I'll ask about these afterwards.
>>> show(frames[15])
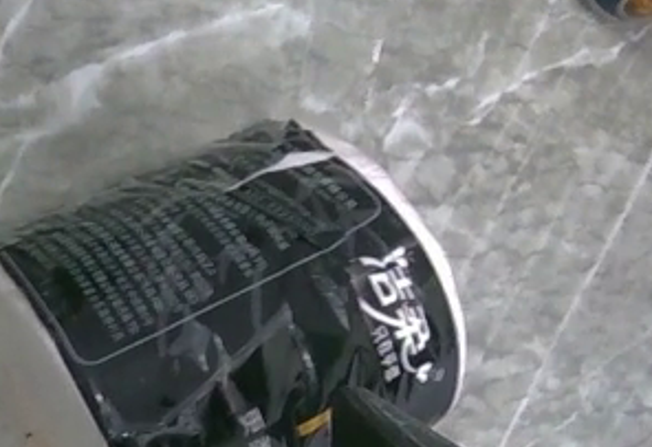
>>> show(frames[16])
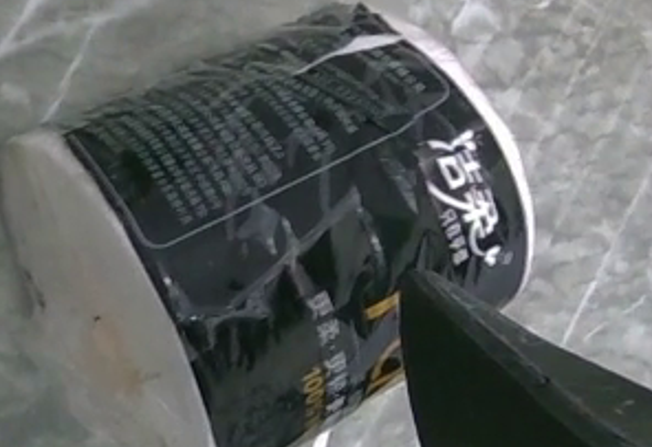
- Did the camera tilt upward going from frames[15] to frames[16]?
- No.
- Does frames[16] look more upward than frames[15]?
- No.
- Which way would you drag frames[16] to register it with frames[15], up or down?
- Down.
